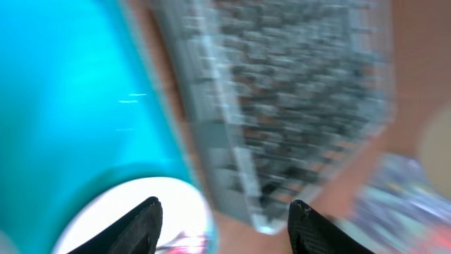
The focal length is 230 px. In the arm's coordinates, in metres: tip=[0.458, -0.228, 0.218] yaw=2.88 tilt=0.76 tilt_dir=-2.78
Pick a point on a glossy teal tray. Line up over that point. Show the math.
Glossy teal tray: pixel (88, 140)
Where the gripper would land: (111, 148)
Error right in the picture ≈ -0.024 m
Error up in the picture ≈ 0.011 m
Picture right, in the arm's axes = (cos(yaw), sin(yaw)) = (cos(2.88), sin(2.88)) = (-0.966, 0.259)
Picture up, in the arm's axes = (-sin(yaw), cos(yaw)) = (-0.259, -0.966)
Move = error right × picture right + error up × picture up = -0.024 × (-0.966, 0.259) + 0.011 × (-0.259, -0.966) = (0.020, -0.017) m
New position = tip + move = (0.458, -0.228) + (0.020, -0.017) = (0.478, -0.245) m
Distance to move = √(0.020² + (-0.017)²) = 0.026 m
Already lined up (within 0.02 m)? 0.026 ≥ 0.02, so no
